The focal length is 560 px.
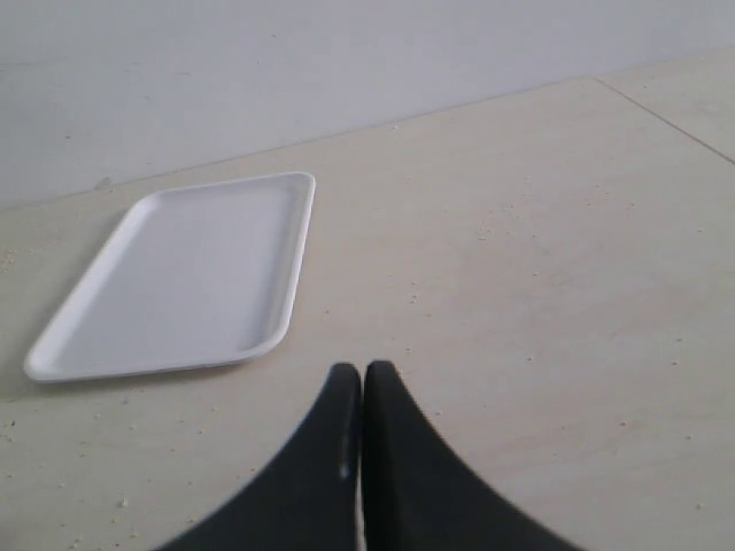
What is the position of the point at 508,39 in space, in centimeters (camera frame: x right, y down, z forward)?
(16.3, -24.5, 65.0)

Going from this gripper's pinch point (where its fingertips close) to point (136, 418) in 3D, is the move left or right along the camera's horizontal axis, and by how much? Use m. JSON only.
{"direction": "left", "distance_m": 0.147}

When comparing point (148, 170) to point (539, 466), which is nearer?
point (539, 466)

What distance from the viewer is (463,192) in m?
0.527

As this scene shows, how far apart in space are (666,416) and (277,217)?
0.365 metres

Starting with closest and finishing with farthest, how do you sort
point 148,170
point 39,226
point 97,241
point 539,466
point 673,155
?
point 539,466 < point 673,155 < point 97,241 < point 39,226 < point 148,170

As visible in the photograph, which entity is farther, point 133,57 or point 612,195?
point 133,57

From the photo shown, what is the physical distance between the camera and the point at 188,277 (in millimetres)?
487

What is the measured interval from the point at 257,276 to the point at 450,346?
0.182 m

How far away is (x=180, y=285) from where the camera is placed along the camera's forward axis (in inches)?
18.86

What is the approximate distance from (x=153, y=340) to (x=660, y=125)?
1.674 feet

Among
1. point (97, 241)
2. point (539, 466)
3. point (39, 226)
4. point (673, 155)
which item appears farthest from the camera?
point (39, 226)

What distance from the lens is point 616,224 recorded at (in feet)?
1.468

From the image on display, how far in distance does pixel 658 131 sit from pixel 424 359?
367mm

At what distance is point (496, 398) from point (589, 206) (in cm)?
21.9

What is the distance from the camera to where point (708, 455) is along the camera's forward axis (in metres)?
0.282

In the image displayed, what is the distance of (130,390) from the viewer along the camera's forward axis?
0.389m

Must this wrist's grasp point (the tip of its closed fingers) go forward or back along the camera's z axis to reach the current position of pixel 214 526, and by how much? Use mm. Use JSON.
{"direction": "back", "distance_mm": 57}

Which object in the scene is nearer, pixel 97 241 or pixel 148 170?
pixel 97 241

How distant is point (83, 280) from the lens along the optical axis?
0.495 metres

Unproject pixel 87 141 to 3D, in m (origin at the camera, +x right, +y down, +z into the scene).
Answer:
(-0.311, -0.126, 0.642)

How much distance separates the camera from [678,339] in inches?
13.57

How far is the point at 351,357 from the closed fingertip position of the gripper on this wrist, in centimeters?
26.1

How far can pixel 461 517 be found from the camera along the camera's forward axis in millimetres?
67

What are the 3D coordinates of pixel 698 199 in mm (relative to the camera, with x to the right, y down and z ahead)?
(266, -44, 456)

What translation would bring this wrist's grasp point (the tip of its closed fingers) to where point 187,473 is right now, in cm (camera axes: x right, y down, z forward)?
(-10.1, 9.4, 20.7)

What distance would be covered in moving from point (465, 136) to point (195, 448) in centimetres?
43.1
